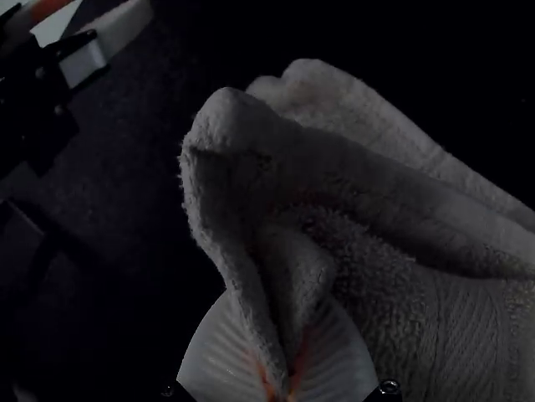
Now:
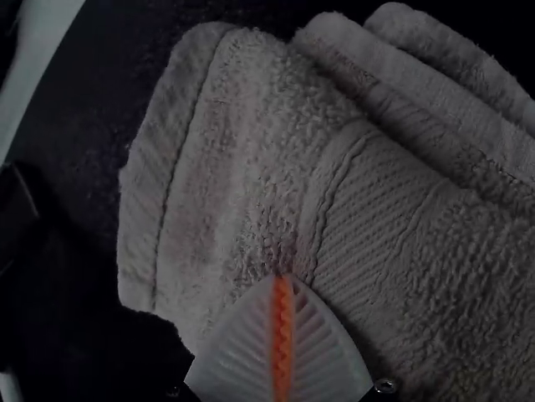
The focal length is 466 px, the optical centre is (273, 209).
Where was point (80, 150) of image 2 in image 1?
[74, 178]
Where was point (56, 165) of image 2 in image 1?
[50, 194]
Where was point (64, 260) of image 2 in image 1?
[71, 266]
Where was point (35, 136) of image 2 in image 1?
[21, 174]
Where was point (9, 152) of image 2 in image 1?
out of view
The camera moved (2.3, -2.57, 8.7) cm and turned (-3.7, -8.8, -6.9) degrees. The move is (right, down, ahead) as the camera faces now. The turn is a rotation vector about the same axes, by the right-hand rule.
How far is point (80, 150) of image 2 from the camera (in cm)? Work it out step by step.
Match in image 1: (74, 178)
Lens distortion: too large to triangulate
Estimated depth ≈ 27.4 cm
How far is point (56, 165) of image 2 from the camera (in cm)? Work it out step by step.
Match in image 1: (50, 194)
Lens distortion: too large to triangulate
Estimated depth ≈ 29.8 cm
